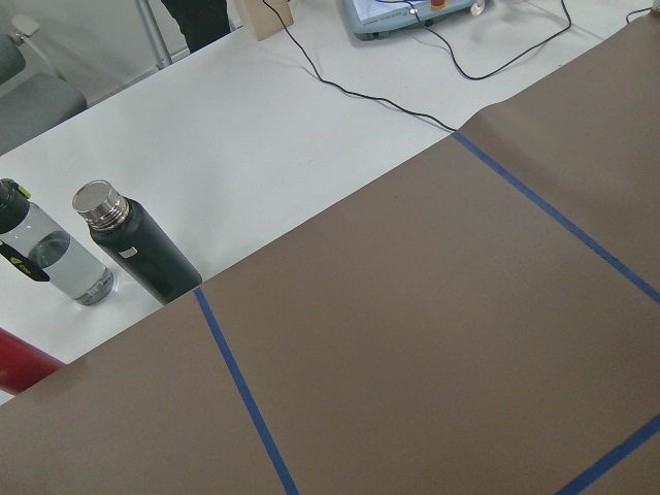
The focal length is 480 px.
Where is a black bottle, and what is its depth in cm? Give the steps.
Location: (122, 227)
Edges: (115, 260), (154, 222)
Size in pixels = √((154 - 115)² + (260 - 222)²) = 54 px
Real size ≈ 6.6 cm
Distance from the camera = focal length · real size / size in pixels = 480 · 6.6 / 54 = 58.7 cm
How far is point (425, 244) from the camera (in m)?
0.57
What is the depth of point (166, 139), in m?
0.95
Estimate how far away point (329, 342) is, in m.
0.53
